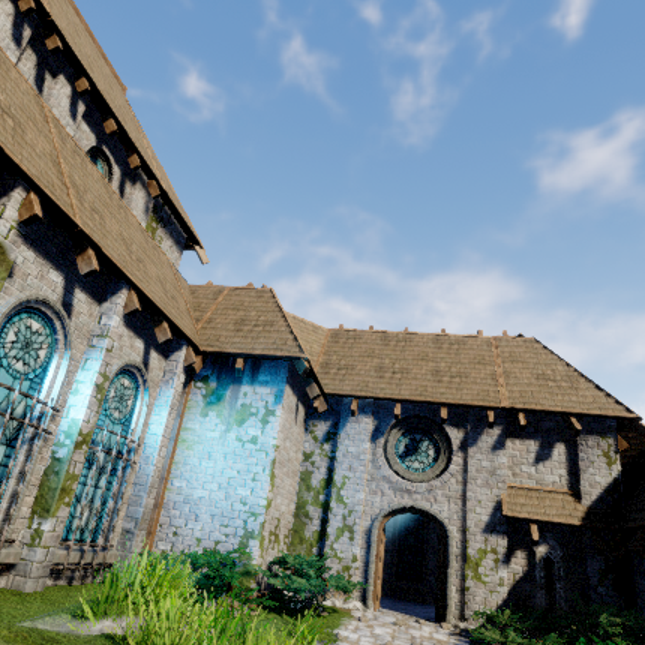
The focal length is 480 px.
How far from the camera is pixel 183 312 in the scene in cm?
1346

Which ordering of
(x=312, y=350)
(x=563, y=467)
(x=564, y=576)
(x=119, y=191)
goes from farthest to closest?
(x=312, y=350) > (x=119, y=191) > (x=563, y=467) > (x=564, y=576)

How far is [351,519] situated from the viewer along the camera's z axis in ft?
44.7

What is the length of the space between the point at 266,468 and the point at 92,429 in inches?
179

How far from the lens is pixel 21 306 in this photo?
304 inches

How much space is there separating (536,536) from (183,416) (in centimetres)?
977

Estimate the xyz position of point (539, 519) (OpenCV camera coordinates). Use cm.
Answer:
(566, 522, 1260)

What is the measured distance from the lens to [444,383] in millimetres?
15208

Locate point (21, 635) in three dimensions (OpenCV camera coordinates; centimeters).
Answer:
(-303, 316, 451)

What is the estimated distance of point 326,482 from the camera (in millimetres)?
14402

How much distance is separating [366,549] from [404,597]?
587cm

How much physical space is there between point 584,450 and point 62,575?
13.2 m

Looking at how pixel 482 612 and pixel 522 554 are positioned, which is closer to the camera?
pixel 482 612

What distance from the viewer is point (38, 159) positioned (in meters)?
8.00

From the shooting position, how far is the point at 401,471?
14.2m

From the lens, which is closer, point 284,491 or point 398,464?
point 284,491

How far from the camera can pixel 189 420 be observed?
12.8m

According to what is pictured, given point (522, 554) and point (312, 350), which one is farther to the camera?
point (312, 350)

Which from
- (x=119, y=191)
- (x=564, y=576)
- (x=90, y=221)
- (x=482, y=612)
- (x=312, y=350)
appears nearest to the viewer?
(x=90, y=221)

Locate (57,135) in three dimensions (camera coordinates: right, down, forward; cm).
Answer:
(-552, -384, 995)

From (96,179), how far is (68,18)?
22.2ft

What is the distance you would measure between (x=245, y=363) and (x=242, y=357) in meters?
0.42

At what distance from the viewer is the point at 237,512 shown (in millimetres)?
11493
